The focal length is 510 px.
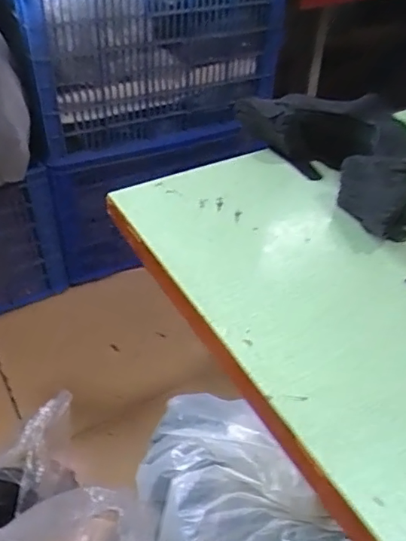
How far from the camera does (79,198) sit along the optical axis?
51.50 inches

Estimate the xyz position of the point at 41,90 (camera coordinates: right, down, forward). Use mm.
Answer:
(-360, -402, 1139)

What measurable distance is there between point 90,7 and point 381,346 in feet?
3.173

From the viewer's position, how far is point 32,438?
0.856m

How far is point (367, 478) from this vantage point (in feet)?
1.100

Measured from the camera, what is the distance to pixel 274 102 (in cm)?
64.2

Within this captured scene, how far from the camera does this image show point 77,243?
1378mm

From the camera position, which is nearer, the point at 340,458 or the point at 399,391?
the point at 340,458

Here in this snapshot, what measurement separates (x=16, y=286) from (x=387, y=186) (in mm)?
1144

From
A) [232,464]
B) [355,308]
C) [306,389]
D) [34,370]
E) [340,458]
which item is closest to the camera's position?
[340,458]

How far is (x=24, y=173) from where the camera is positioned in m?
1.215

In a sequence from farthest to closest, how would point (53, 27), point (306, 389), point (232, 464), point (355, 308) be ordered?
point (53, 27) → point (232, 464) → point (355, 308) → point (306, 389)

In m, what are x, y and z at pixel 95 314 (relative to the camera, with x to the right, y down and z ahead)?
(-0.294, 0.120, 1.387)

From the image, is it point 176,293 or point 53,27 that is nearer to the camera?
point 176,293

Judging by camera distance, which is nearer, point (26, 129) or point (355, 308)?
point (355, 308)

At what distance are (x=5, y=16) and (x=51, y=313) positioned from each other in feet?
2.415

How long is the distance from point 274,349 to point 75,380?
3.233ft

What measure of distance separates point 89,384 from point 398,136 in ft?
3.186

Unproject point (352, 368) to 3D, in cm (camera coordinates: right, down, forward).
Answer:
(11.8, 7.7, 40.0)

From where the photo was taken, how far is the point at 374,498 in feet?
1.066

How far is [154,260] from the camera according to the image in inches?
20.17

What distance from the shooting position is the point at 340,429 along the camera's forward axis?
0.363 metres

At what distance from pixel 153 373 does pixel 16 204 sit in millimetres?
535
